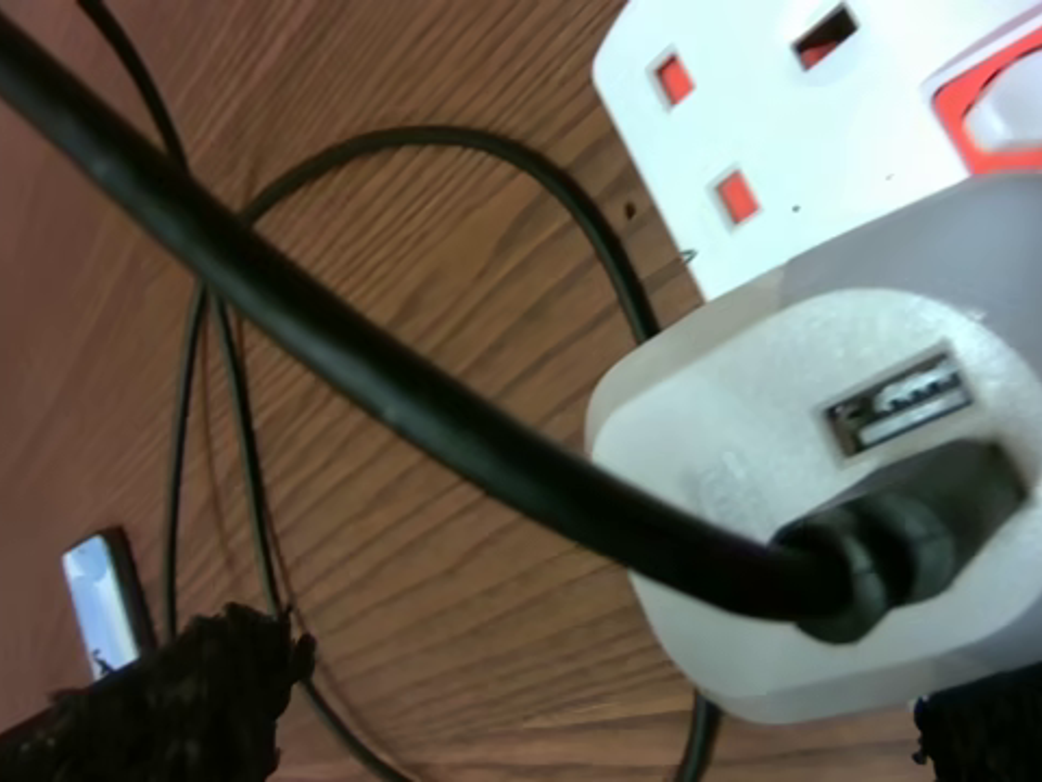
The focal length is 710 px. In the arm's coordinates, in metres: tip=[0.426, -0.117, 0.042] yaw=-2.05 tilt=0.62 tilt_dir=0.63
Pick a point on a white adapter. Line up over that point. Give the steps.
White adapter: at (967, 324)
Spot straight below the gripper: (772, 523)
Offset right in the image ≈ 0.040 m
Offset up in the image ≈ 0.045 m
Image right, in the arm's axes = (cos(yaw), sin(yaw)) = (cos(-2.05), sin(-2.05)) = (-0.461, -0.887)
Image up, in the arm's axes = (-sin(yaw), cos(yaw)) = (0.887, -0.461)
Move = offset right × image right + offset up × image up = 0.040 × (-0.461, -0.887) + 0.045 × (0.887, -0.461) = (0.021, -0.056) m
New position = tip + move = (0.426, -0.117) + (0.021, -0.056) = (0.447, -0.173) m
Distance to move = √(0.021² + (-0.056)²) = 0.060 m
Lined up before the move (within 0.02 m)? 0.060 ≥ 0.02, so no
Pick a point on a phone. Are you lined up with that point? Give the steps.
Phone: at (98, 565)
Spot straight below the gripper: (772, 523)
Offset right in the image ≈ -0.345 m
Offset up in the image ≈ -0.093 m
Image right, in the arm's axes = (cos(yaw), sin(yaw)) = (cos(-2.05), sin(-2.05)) = (-0.461, -0.887)
Image up, in the arm's axes = (-sin(yaw), cos(yaw)) = (0.887, -0.461)
Move = offset right × image right + offset up × image up = -0.345 × (-0.461, -0.887) + (-0.093) × (0.887, -0.461) = (0.077, 0.349) m
New position = tip + move = (0.426, -0.117) + (0.077, 0.349) = (0.503, 0.232) m
Distance to move = √(0.077² + 0.349²) = 0.357 m
Lined up (within 0.02 m)? 0.357 ≥ 0.02, so no
